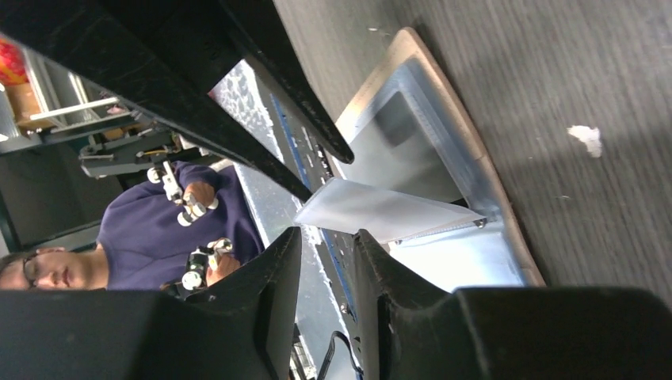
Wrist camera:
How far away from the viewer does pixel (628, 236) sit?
about 9 centimetres
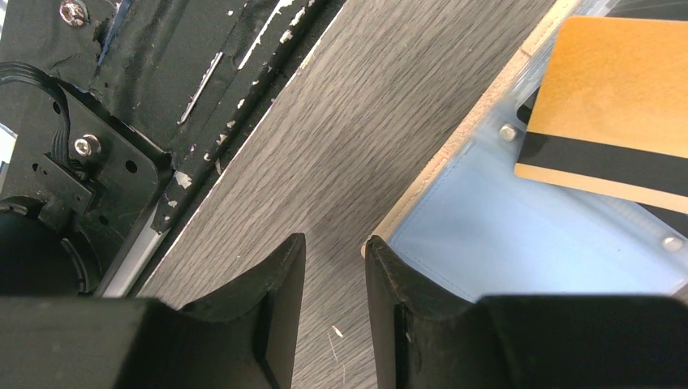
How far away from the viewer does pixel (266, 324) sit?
about 7 centimetres
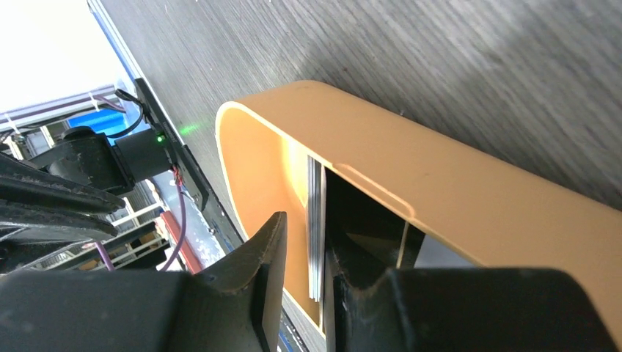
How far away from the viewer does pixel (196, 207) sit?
about 49 centimetres
